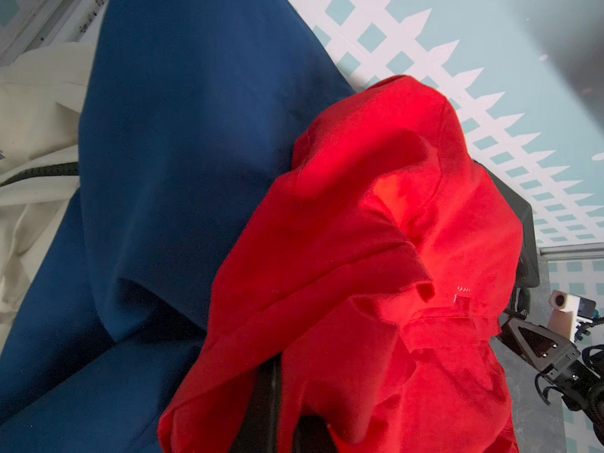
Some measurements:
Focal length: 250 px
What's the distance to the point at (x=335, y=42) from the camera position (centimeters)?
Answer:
38 cm
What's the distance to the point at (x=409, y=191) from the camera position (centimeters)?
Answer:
14 cm
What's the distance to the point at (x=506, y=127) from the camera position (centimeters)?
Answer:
47 cm
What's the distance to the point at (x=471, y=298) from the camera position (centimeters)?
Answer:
19 cm
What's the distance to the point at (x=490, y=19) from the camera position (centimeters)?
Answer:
33 cm
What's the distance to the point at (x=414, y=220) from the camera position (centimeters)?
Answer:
15 cm
